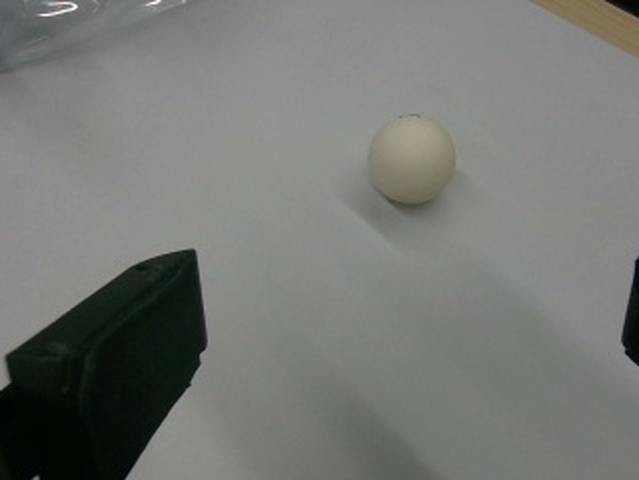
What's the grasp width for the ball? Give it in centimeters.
3.9 centimetres

